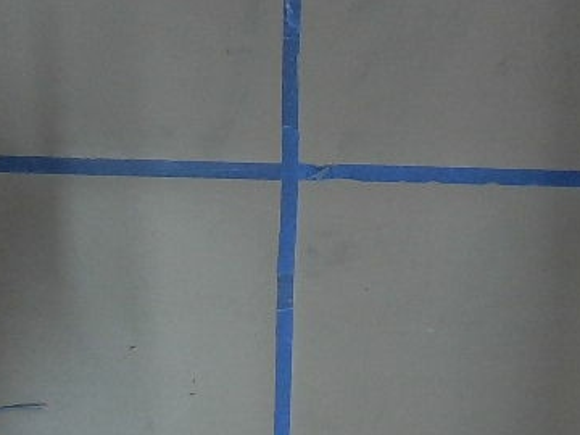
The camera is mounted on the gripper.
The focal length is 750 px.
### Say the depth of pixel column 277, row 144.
The camera is 45.1 centimetres from pixel column 277, row 144.

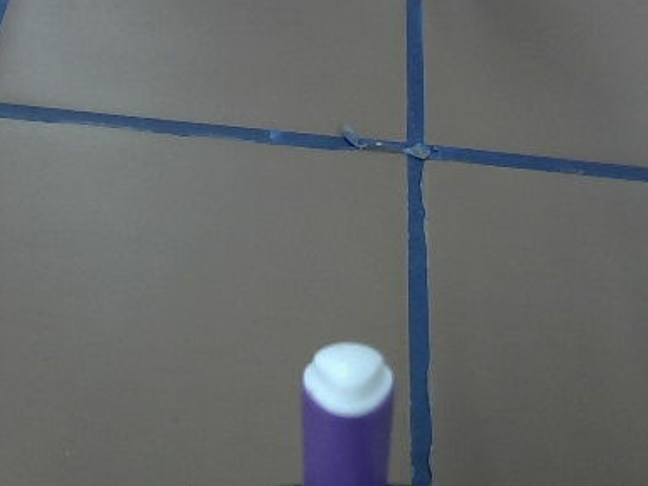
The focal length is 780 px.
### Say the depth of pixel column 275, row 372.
The camera is 35.9 centimetres from pixel column 275, row 372.

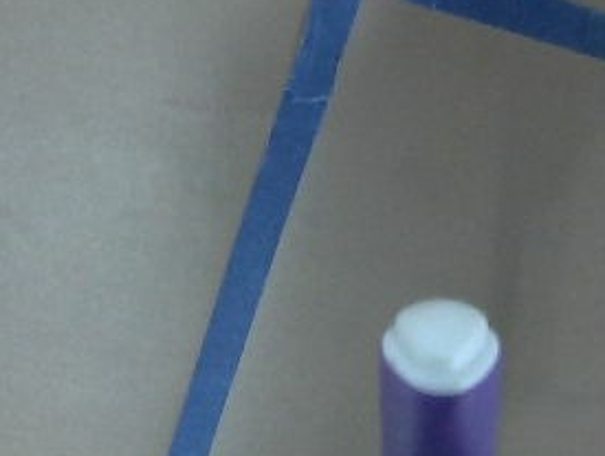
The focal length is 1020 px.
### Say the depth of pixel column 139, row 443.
The camera is 26.4 centimetres from pixel column 139, row 443.

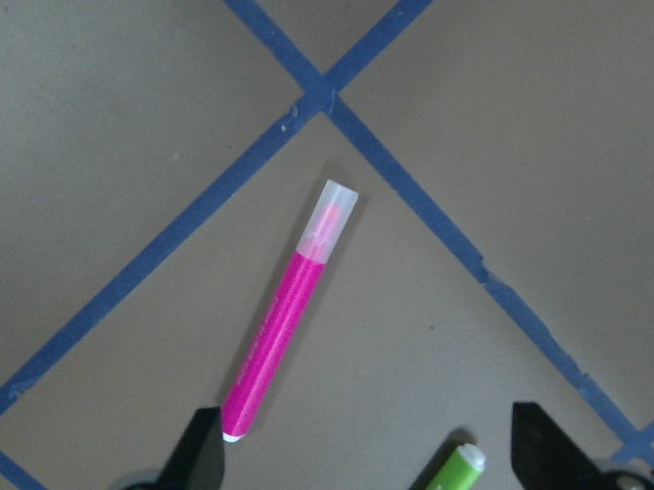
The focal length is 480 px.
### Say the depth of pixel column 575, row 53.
The camera is 20.7 centimetres from pixel column 575, row 53.

